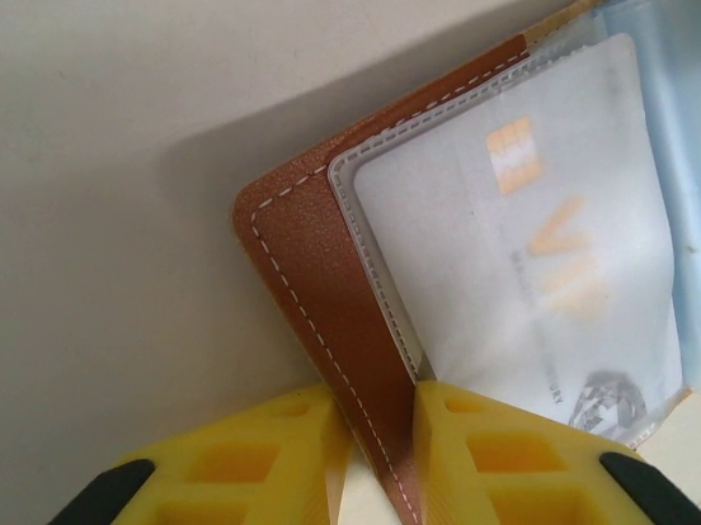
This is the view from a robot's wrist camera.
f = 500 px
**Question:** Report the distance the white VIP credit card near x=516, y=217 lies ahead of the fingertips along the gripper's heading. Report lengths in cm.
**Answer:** 1.3 centimeters.

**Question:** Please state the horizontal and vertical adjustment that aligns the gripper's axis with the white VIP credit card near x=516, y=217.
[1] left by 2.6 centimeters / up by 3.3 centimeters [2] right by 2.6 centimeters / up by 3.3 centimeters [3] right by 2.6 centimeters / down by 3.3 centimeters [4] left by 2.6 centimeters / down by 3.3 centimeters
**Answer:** 2

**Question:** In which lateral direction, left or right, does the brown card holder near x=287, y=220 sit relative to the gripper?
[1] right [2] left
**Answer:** 2

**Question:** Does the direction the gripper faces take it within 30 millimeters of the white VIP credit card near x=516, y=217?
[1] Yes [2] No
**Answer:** 2

